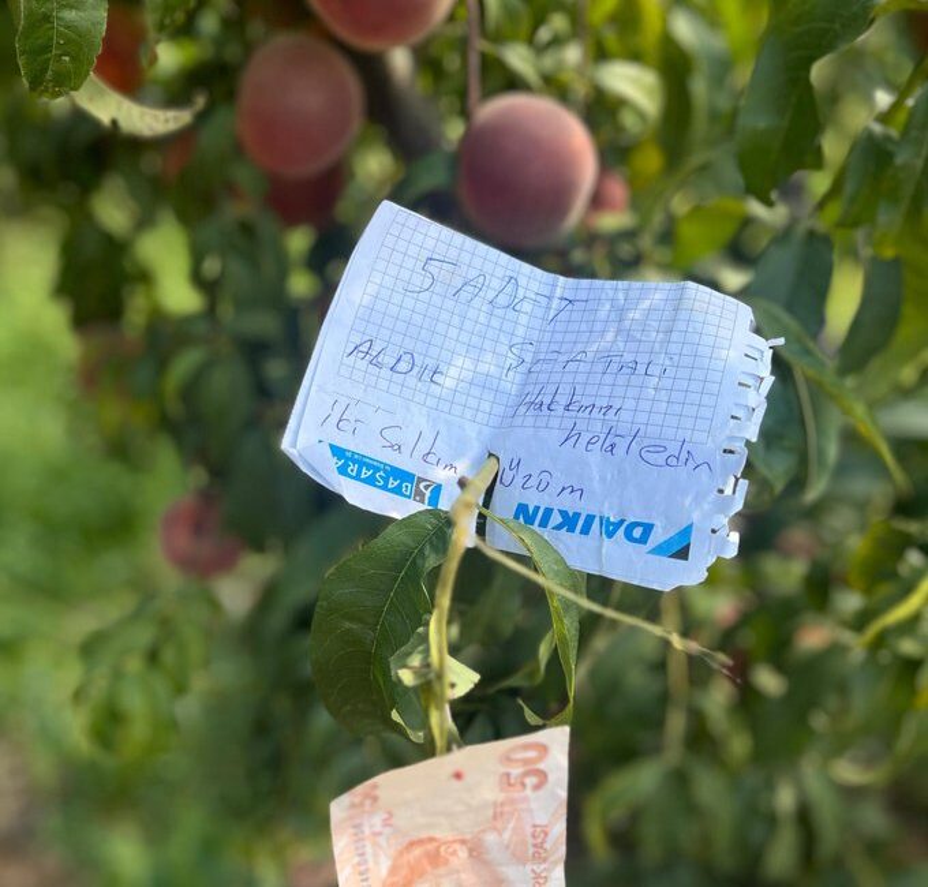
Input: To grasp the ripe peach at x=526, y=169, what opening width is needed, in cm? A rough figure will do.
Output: approximately 7 centimeters
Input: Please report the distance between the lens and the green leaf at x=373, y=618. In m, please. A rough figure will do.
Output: approximately 0.52 meters
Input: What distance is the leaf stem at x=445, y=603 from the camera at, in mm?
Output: approximately 474 millimeters
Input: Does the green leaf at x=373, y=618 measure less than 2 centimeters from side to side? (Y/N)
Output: N
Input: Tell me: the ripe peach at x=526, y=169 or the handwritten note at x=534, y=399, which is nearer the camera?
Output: the handwritten note
